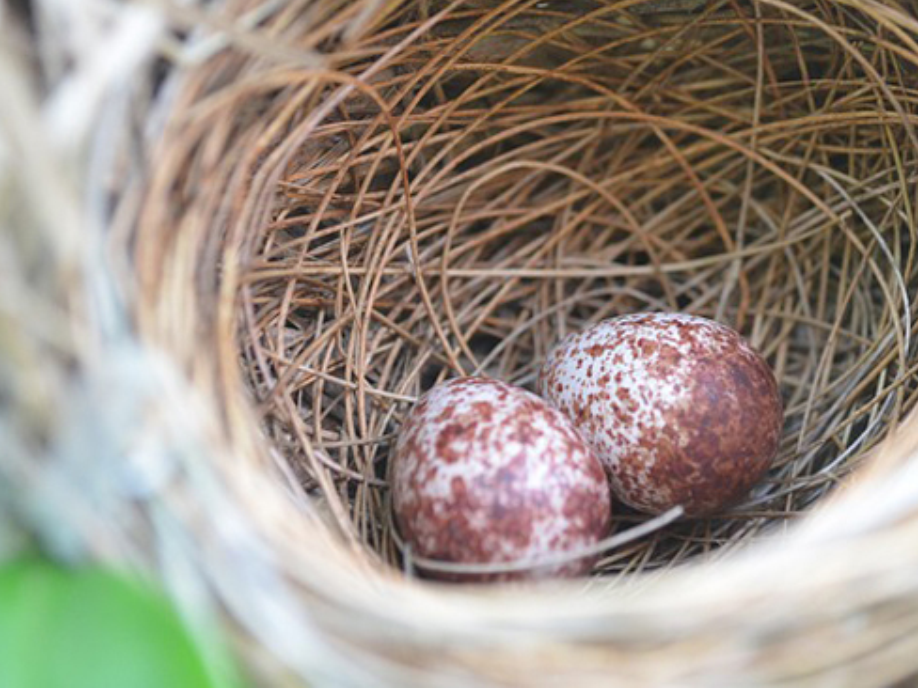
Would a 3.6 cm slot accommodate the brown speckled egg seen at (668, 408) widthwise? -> Yes
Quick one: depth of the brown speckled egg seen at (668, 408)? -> Around 0.141 m
